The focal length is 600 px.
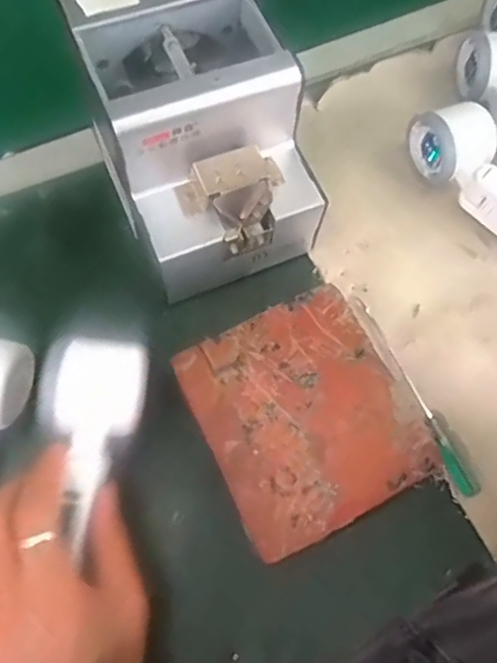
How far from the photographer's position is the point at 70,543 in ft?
1.09

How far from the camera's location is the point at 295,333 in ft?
1.34

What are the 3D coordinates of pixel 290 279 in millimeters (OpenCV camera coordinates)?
(33, -41, 462)

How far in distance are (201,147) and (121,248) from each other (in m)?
0.11

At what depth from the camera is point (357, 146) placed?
0.52 m

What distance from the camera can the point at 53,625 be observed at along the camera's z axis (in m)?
0.30

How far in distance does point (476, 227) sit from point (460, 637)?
331 mm

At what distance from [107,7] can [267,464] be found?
12.01 inches

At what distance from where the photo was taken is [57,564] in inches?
12.60

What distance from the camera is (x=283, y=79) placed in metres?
0.36

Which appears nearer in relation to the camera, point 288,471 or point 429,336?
point 288,471

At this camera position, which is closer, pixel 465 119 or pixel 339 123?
pixel 465 119

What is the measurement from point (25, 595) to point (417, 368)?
0.938 ft

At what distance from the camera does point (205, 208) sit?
0.39 metres

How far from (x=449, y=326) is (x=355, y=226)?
0.357ft

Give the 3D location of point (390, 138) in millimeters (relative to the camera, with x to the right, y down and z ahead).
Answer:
(127, -172, 520)

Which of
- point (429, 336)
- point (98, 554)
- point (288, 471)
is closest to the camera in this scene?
point (98, 554)

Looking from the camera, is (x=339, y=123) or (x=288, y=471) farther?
(x=339, y=123)

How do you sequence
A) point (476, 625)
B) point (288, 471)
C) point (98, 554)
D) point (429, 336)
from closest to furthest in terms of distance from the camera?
point (98, 554)
point (288, 471)
point (429, 336)
point (476, 625)

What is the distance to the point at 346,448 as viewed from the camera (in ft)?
1.27

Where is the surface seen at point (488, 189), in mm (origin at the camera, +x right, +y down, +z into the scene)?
(186, -110, 453)

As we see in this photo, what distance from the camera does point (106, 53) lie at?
38.9 centimetres

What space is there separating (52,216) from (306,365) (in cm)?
22.7
